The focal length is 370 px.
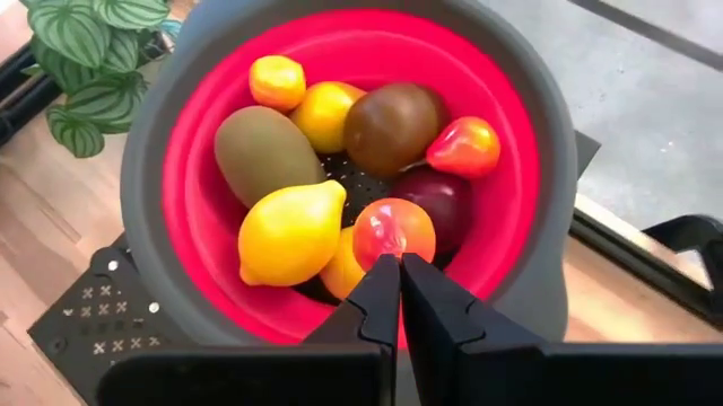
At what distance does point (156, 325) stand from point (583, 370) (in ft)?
0.761

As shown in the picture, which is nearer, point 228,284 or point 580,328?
point 228,284

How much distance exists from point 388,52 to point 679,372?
205 millimetres

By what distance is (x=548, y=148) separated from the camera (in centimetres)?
16.0

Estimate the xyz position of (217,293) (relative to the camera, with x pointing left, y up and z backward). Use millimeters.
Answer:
(67, -40, -162)

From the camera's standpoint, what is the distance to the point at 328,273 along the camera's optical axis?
0.184 metres

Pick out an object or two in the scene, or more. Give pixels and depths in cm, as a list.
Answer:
- red bowl (515, 124): 17.6 cm

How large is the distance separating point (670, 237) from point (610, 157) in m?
1.109

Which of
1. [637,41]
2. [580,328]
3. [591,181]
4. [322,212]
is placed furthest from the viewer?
[637,41]

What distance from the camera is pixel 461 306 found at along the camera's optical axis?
0.071 metres

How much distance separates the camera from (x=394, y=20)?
201 mm

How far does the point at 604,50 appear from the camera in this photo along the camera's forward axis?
143.7cm

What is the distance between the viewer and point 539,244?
144 millimetres

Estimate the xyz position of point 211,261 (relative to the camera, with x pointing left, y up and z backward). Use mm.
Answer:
(75, -28, -175)

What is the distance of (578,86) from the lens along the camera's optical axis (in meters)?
1.384

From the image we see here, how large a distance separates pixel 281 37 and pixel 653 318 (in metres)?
0.383

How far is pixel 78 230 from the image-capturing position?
0.392 m

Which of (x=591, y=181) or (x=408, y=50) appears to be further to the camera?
(x=591, y=181)
